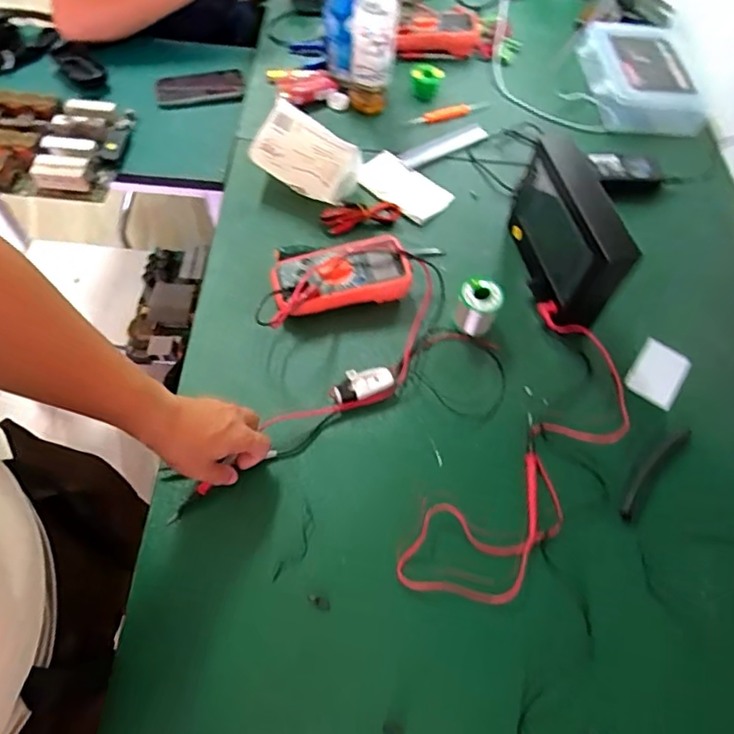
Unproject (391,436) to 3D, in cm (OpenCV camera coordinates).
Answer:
(2.9, 8.1, 65.6)

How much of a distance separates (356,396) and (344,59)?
1.923 feet

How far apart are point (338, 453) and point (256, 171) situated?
445 millimetres

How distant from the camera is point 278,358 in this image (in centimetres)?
68.8

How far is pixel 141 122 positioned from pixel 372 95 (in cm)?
37.7

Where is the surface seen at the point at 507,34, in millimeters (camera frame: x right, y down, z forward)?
(267, -632, 1073)

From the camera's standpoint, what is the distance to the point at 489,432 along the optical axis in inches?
25.87

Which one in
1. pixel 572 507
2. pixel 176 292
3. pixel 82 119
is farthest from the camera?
pixel 176 292

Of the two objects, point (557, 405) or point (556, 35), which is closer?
point (557, 405)

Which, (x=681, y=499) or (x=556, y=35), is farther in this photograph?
(x=556, y=35)

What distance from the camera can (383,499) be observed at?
61.9 centimetres

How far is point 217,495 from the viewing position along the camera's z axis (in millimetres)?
604

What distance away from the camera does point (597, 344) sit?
0.710 m

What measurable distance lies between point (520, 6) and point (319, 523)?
1114mm

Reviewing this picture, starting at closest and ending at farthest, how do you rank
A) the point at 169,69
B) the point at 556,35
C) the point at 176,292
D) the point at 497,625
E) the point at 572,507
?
the point at 497,625
the point at 572,507
the point at 169,69
the point at 556,35
the point at 176,292

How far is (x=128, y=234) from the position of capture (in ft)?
5.438

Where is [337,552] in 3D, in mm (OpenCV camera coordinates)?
(-31, 194, 587)

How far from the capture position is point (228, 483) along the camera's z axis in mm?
598

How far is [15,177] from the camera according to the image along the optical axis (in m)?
0.823

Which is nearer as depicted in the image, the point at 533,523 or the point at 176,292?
the point at 533,523

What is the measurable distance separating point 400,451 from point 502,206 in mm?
423

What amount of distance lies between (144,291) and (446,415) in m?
1.018

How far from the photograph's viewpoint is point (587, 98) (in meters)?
0.964
